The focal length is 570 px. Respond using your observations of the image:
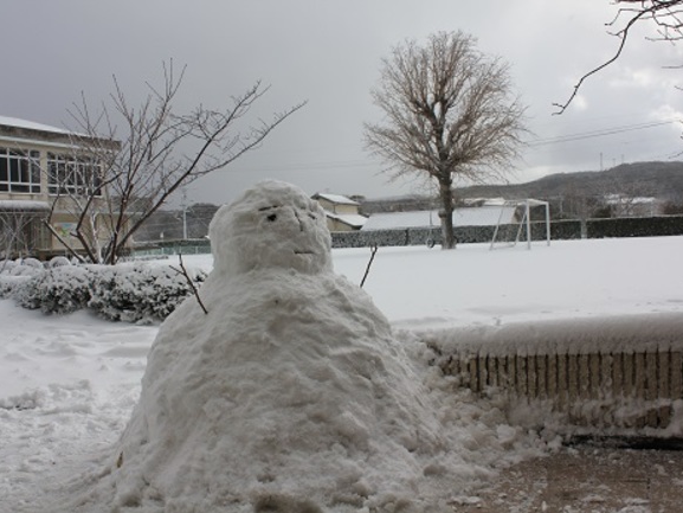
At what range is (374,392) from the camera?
8.17 ft

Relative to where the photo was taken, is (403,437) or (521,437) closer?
(403,437)

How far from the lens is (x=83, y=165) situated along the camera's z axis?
34.6 ft

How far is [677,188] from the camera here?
137ft

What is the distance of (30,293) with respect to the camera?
8943 mm

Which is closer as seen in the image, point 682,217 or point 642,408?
point 642,408

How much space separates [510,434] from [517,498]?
545mm

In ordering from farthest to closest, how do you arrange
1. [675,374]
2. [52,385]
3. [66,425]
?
[52,385] > [66,425] > [675,374]

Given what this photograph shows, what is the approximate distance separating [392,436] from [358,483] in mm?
313

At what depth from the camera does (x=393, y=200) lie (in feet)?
193

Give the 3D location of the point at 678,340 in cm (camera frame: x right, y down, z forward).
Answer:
(163, 41, 282)

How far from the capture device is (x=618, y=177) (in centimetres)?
4284

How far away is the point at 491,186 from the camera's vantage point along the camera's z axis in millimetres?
27745

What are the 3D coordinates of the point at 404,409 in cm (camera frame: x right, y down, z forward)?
(28, 67, 252)

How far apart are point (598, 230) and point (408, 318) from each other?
26162 mm

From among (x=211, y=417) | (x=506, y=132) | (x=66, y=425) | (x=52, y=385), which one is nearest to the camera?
(x=211, y=417)

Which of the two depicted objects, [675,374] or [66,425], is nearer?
[675,374]

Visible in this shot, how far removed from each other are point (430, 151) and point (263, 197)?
24.4 metres

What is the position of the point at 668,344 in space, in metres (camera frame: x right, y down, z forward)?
(1.59, 0.43, 2.83)

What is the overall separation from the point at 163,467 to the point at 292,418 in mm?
565

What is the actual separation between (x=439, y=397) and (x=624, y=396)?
0.90 m

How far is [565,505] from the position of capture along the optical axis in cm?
229

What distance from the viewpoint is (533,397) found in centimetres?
301
